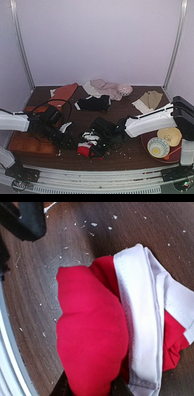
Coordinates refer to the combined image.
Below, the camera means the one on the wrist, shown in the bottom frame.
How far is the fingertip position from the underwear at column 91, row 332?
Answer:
4.9 cm
